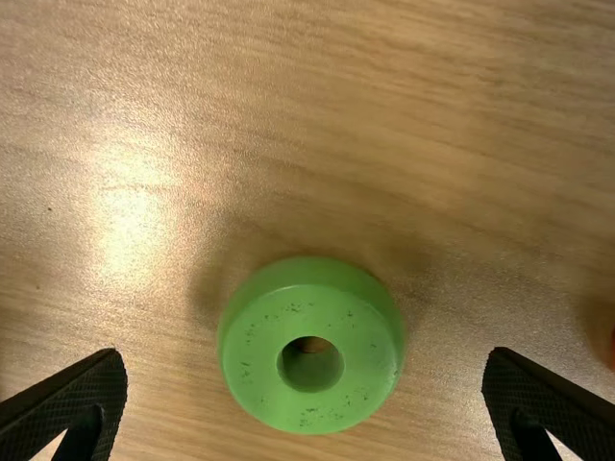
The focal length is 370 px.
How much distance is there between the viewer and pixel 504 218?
105 millimetres

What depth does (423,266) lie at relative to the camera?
0.362 ft

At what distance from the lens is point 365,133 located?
100 millimetres

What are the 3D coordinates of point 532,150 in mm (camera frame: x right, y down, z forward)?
(62, -22, 100)

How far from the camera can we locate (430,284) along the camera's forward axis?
11.2 centimetres

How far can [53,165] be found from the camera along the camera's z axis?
10.5cm

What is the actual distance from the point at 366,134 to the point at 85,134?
0.08 meters

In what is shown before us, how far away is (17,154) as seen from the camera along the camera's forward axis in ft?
0.34

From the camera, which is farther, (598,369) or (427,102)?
(598,369)

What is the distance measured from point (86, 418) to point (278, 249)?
0.06 metres

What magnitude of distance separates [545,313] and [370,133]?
0.255ft

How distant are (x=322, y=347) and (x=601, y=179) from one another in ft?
0.30

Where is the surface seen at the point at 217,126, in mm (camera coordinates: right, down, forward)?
(-23, -29, 101)

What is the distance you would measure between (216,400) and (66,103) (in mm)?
102

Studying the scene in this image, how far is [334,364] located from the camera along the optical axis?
104mm

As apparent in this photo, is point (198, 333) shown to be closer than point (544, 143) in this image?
No

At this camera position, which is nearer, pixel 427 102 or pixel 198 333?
pixel 427 102

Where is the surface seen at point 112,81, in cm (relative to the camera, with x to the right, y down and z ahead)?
(-5.0, -4.0, 9.8)

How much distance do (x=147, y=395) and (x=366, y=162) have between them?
0.11 meters

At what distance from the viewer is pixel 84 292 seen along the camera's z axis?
11.7 cm

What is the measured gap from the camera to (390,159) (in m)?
0.10
